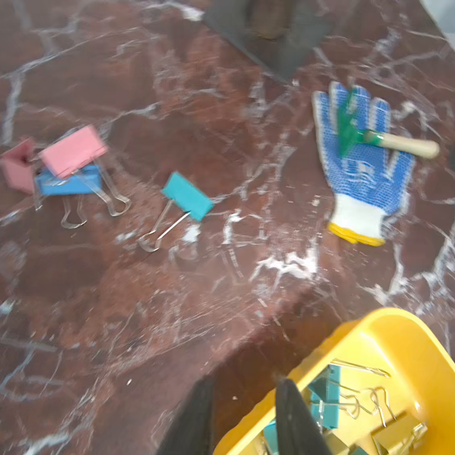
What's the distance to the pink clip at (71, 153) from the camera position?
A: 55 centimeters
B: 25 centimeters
B
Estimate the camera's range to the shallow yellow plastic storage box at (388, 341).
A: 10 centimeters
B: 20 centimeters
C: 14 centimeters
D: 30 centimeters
D
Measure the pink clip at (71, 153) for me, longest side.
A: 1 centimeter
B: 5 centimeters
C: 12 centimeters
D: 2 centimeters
B
